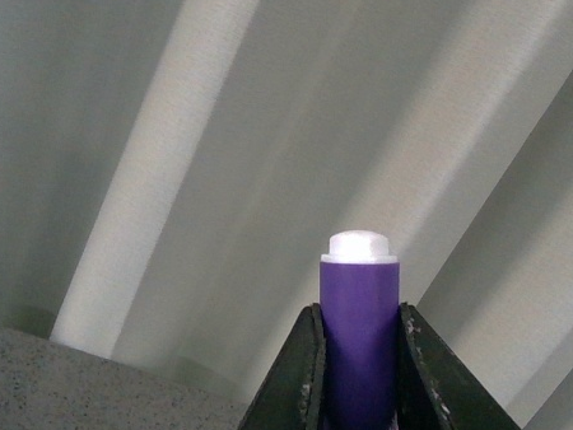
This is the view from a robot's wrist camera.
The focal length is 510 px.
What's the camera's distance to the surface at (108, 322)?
363 mm
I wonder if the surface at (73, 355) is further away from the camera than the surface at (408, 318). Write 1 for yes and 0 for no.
1
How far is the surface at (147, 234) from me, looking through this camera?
335 mm
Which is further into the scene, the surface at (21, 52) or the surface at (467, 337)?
The surface at (467, 337)
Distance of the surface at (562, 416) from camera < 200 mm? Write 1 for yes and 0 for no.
0
